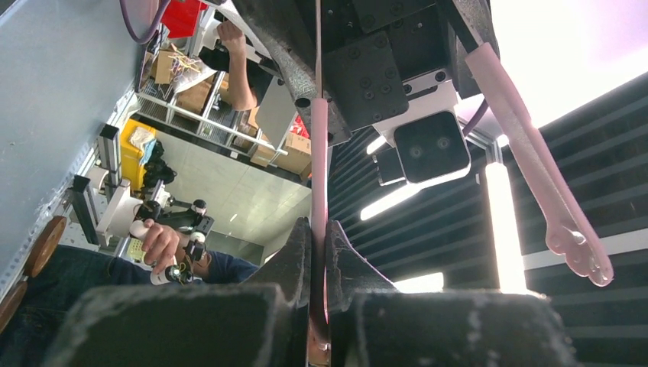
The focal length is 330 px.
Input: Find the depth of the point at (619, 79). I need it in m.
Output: about 1.921m
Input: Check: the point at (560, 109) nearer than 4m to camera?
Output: yes
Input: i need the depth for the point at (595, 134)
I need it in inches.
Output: about 75.6in
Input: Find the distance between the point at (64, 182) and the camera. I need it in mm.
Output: about 566mm
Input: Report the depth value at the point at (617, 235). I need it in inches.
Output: about 62.9in
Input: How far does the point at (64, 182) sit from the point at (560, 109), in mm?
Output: about 2607mm
